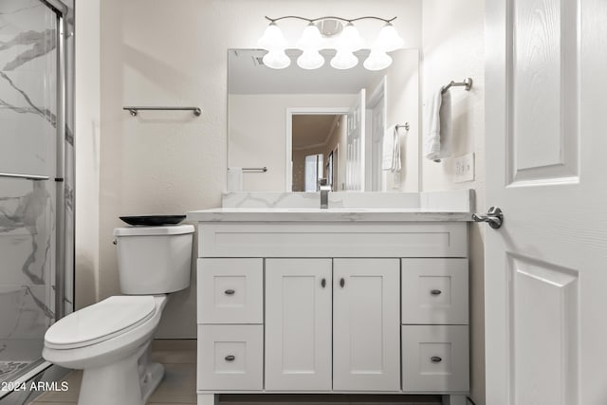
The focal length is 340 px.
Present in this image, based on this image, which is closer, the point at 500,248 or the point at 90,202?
the point at 500,248

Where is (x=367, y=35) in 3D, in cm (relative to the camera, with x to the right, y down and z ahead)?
(39, -101, 205)

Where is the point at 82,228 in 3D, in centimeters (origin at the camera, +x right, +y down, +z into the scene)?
(-127, 15, 196)

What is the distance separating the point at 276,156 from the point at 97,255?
1.25m

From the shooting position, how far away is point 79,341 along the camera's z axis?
121 cm

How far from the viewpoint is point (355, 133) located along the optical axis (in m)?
2.03

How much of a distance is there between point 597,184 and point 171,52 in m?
2.14

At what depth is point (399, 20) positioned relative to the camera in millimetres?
2047

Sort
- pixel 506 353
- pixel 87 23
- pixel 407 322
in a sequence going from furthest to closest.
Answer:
pixel 87 23 → pixel 407 322 → pixel 506 353

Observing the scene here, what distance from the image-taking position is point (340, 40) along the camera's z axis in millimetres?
2002

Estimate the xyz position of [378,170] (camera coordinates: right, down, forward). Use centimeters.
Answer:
(46, -19, 205)

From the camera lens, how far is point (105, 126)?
2051 mm

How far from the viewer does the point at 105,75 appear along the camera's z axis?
2049mm

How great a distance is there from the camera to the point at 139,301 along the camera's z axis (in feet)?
5.27

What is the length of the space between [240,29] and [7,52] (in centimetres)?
115

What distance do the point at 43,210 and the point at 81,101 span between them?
0.65m

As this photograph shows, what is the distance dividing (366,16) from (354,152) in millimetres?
821

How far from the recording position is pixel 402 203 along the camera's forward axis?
6.68 ft

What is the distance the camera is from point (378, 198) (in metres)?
2.04

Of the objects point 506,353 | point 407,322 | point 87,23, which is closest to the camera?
point 506,353

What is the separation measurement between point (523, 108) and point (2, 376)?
2.22m

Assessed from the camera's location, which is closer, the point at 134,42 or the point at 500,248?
the point at 500,248

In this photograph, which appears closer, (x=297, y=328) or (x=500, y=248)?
(x=500, y=248)
